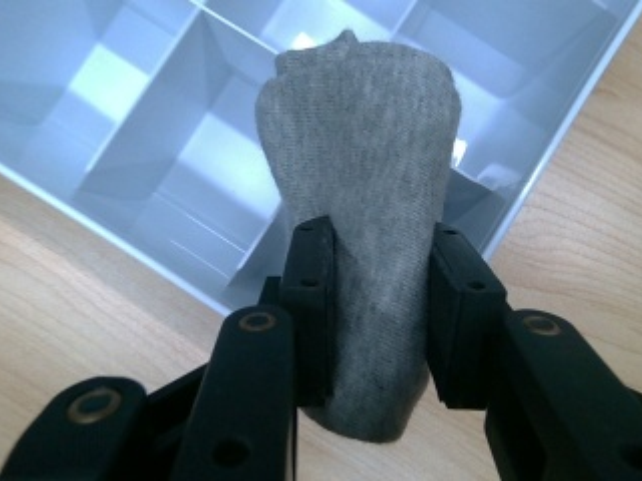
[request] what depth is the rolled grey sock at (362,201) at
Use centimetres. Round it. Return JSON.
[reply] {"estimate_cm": 9}
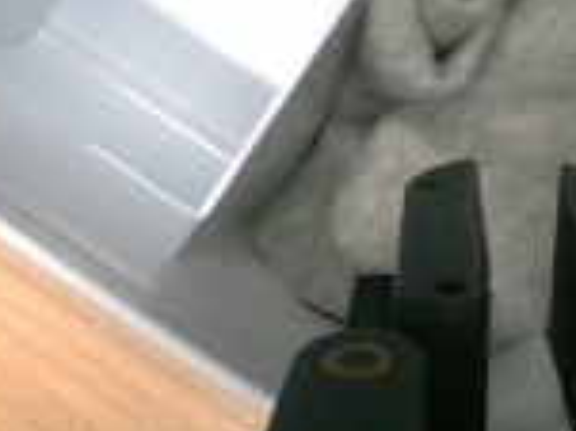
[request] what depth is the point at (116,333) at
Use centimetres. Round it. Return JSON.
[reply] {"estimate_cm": 19}
